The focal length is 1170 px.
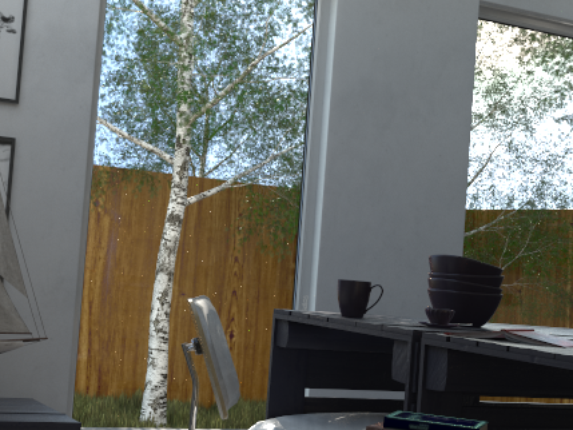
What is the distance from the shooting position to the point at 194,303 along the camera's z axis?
319 cm

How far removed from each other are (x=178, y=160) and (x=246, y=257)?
47 centimetres

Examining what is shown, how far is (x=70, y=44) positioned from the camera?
413 cm

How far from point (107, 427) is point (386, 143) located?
1593 millimetres

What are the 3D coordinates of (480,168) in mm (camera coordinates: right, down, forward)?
(834, -200, 5080)

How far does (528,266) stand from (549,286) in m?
0.15

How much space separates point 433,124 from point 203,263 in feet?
3.81

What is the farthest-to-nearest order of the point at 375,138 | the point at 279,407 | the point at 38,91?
the point at 375,138, the point at 38,91, the point at 279,407

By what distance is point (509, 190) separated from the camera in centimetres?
516

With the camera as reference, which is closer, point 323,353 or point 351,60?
point 323,353

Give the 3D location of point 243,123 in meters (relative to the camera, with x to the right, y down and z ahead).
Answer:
(-0.17, -0.36, 4.56)

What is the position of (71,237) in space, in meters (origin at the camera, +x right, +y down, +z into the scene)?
(-0.77, 0.08, 4.13)

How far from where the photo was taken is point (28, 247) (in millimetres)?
4059

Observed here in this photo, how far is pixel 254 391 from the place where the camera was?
4579mm

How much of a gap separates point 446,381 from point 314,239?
1.82m

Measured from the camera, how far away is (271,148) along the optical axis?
4617 mm

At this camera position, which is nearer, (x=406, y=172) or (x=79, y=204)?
(x=79, y=204)

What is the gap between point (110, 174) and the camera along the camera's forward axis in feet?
14.1

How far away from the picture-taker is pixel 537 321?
523 centimetres

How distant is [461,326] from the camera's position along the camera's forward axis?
3.54 metres

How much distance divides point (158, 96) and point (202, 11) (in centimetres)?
38

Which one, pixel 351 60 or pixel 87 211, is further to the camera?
pixel 351 60

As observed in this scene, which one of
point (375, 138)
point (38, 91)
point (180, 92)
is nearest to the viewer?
point (38, 91)
